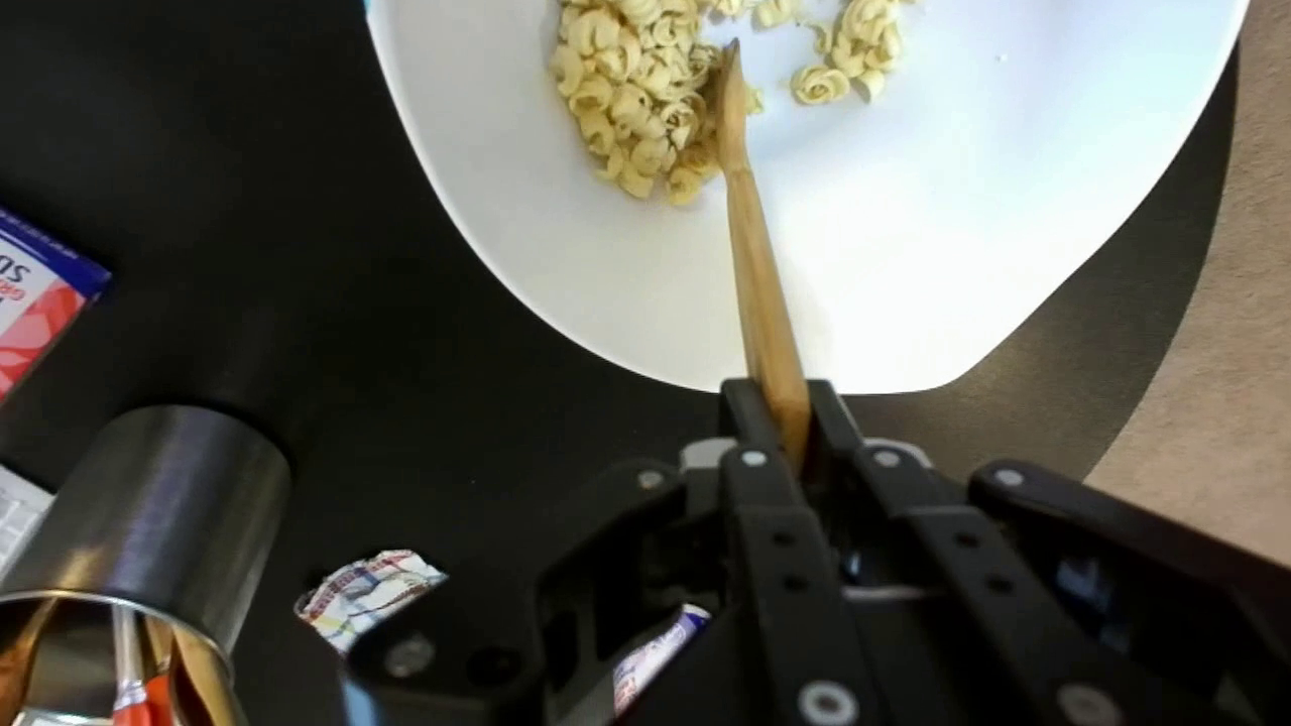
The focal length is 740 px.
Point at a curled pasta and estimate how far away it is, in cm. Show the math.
Position in the image: (818, 82)
Edges: (791, 84), (848, 84)
Apparent size = 848 − 791 = 57 px
Physical size ≈ 2.9 cm
Depth = focal length × physical size ÷ apparent size = 740 × 2.9 ÷ 57 = 37.6 cm
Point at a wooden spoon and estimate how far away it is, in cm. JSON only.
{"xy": [773, 361], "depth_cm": 16.8}
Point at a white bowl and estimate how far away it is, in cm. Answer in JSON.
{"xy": [948, 193], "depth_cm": 33.2}
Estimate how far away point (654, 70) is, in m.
0.351
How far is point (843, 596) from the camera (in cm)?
8.9
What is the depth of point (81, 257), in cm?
41.9
